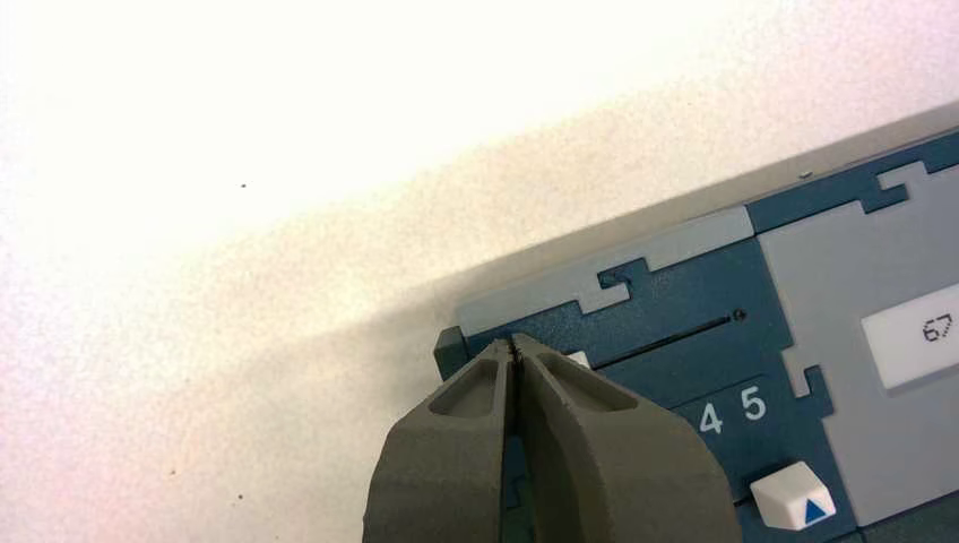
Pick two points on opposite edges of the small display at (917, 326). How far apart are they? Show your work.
Actual size ≈ 2.5 cm
Edge pixels: (908, 301), (934, 372)
Size in pixels = √((934 - 908)² + (372 - 301)²) = 76 px
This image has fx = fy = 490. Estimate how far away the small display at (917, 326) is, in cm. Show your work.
Distance = focal length × actual size / size in pixels = 490 × 2.5 / 76 = 16.1 cm
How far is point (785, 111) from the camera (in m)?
0.244
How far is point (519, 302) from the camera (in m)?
0.151
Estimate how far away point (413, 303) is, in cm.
23.5
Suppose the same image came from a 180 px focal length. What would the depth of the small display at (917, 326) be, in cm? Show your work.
Distance = focal length × actual size / size in pixels = 180 × 2.5 / 76 = 5.9 cm
